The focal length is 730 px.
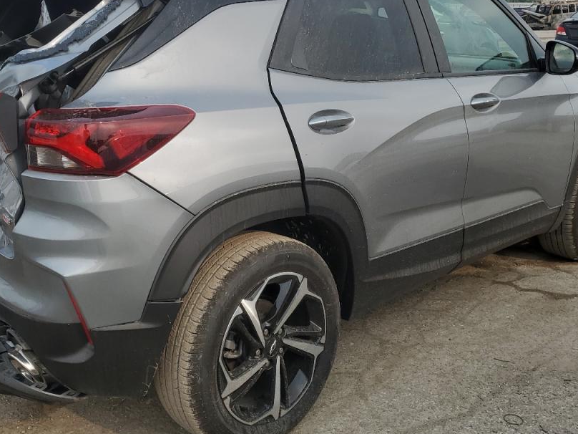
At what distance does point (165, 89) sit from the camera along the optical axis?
2.30 m

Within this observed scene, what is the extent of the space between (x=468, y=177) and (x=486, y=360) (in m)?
0.84

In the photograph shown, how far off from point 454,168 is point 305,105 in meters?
0.93

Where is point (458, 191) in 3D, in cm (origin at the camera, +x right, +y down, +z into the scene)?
(76, -12, 333)

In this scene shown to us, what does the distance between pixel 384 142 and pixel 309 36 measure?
509 millimetres

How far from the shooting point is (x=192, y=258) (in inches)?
91.4

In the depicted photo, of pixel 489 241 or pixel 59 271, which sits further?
pixel 489 241

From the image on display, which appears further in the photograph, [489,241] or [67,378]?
[489,241]

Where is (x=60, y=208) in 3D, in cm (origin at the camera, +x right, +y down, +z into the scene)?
(-69, -3, 217)

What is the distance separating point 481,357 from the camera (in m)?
3.46

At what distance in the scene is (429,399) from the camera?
10.1ft

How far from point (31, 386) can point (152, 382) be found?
0.40 metres

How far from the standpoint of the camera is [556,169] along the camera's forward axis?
13.1ft

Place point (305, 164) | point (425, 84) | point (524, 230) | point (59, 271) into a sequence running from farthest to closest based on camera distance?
1. point (524, 230)
2. point (425, 84)
3. point (305, 164)
4. point (59, 271)

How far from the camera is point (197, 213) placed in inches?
90.6

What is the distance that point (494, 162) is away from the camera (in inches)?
138

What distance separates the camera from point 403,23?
3183 mm

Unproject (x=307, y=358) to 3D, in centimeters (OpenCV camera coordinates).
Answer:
(7, 53, 282)

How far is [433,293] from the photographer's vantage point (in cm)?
418

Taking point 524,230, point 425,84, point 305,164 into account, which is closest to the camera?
point 305,164

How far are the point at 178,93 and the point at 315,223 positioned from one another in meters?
0.81

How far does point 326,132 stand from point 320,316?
2.27 ft

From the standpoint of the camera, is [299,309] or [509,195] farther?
[509,195]
